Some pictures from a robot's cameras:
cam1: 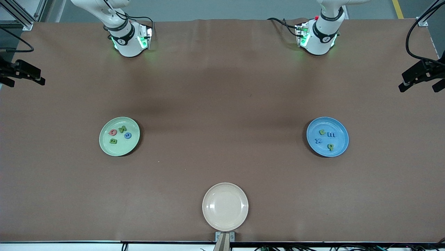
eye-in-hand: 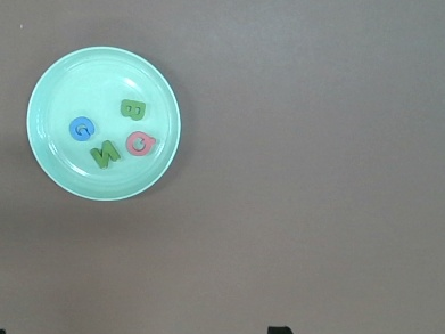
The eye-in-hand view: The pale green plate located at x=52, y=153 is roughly 19.8 cm across.
